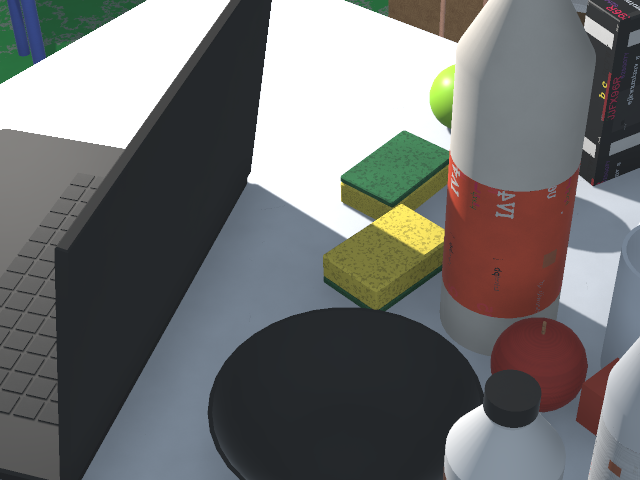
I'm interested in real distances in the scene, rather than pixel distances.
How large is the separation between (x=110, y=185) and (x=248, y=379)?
0.208 metres

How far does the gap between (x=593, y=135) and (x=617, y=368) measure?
1.237ft

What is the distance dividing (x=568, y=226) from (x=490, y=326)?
9.3 cm

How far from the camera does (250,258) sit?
970mm

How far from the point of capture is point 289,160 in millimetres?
1069

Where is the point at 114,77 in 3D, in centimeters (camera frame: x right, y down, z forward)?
(-20.1, -15.9, 117.7)

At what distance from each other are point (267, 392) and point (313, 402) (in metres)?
0.034

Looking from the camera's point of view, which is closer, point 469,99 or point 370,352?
point 469,99

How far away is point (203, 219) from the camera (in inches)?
36.31

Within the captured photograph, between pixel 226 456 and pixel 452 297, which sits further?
pixel 452 297

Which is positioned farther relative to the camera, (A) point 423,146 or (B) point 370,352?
(A) point 423,146

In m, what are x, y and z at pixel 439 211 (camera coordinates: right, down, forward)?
(0.100, -0.024, 1.011)

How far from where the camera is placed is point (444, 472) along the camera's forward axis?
68.1cm

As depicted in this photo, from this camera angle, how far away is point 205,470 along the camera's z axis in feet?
2.651

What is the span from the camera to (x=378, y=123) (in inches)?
43.67

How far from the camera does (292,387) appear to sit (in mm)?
847

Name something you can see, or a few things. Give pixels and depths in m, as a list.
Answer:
- sponge (396, 176): 1.002 m
- bowl (340, 398): 0.848 m

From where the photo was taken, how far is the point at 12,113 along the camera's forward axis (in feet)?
3.718
